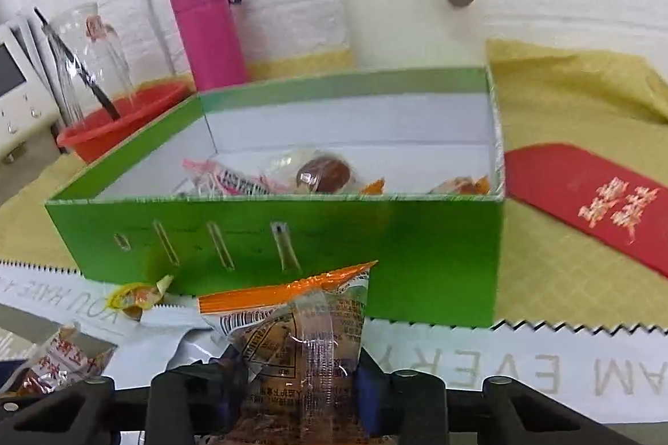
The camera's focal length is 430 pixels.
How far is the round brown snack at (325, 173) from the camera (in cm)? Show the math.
Physical size: about 3.4 cm
Opposite edges: (298, 172), (350, 175)
Size in pixels = sqrt((350 - 298)^2 + (175 - 172)^2) = 52 px
Distance from the camera = focal length * physical size / size in pixels = 430 * 3.4 / 52 = 28.1 cm
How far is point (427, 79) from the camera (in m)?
0.307
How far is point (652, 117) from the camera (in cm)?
30.2
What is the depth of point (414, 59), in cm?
31.7
